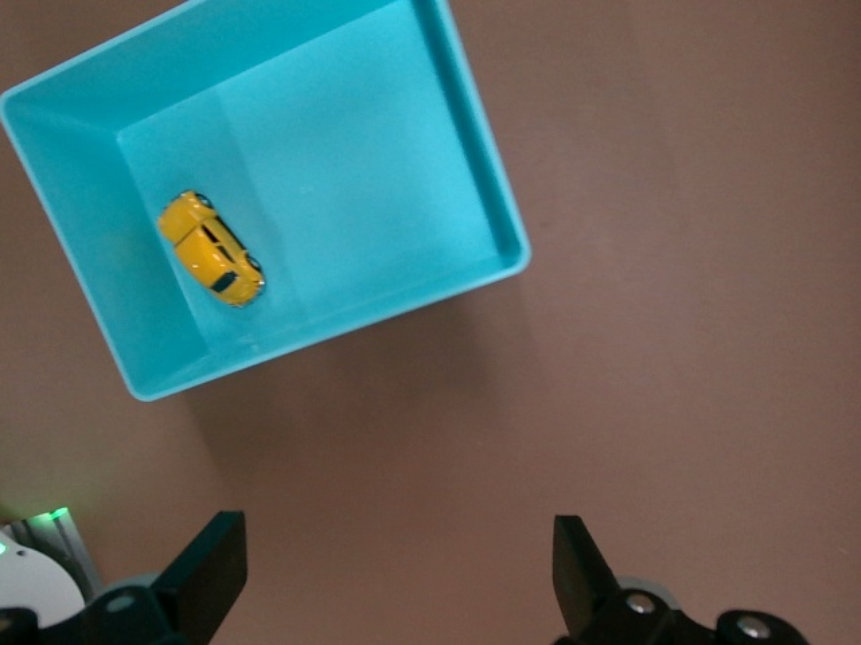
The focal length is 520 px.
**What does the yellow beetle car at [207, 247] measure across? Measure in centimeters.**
Just about 4.8 cm.

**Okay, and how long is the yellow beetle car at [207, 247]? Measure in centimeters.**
10.7 cm, roughly.

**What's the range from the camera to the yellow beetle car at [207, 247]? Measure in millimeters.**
About 438 mm.

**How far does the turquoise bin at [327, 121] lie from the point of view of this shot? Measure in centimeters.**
Roughly 44.1 cm.

